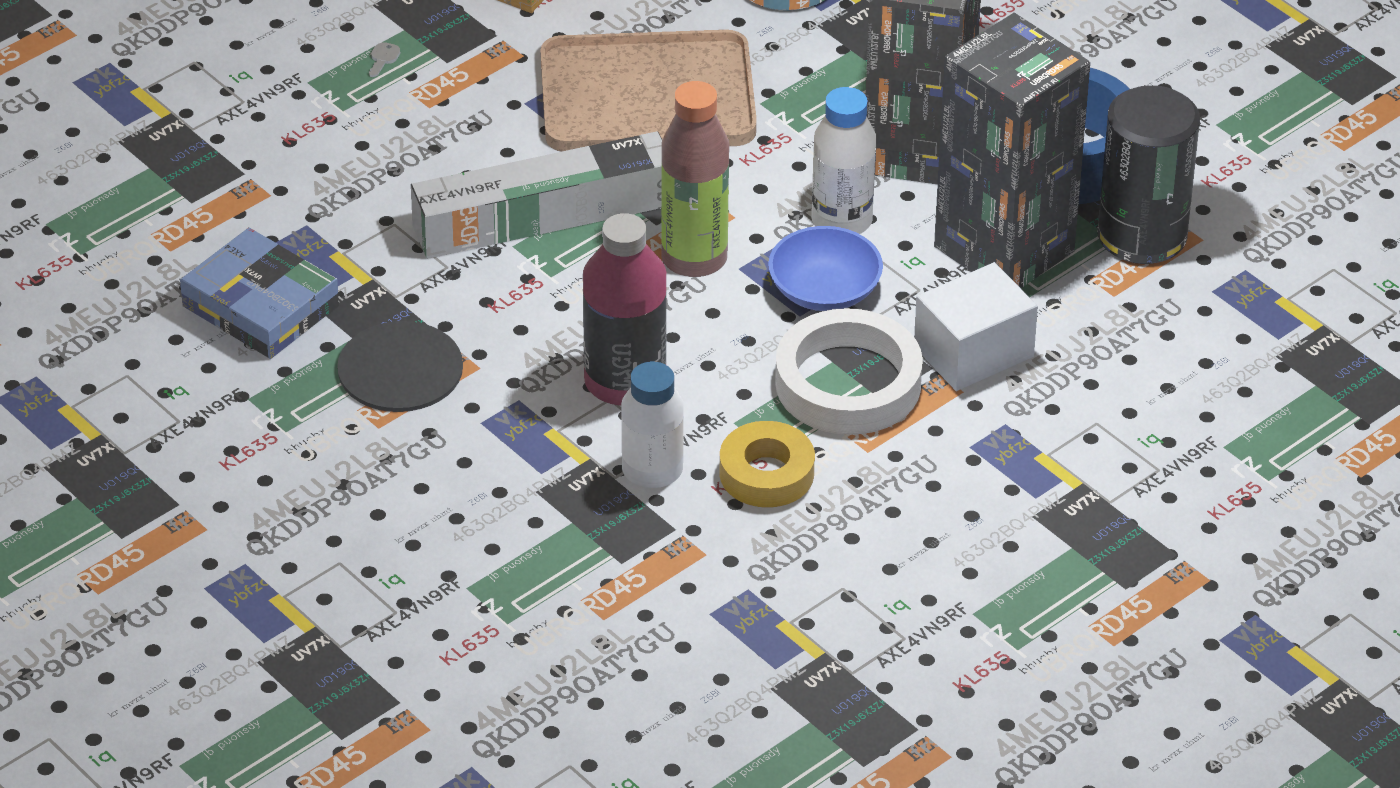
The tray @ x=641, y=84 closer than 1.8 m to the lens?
No.
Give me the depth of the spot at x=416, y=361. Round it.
3.4 m.
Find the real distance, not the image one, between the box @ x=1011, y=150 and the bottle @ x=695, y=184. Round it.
0.2 m.
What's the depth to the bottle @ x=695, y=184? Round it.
3.4 m.
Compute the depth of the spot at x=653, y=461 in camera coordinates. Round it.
3.3 m.
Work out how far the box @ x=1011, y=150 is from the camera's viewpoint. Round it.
3.3 m.
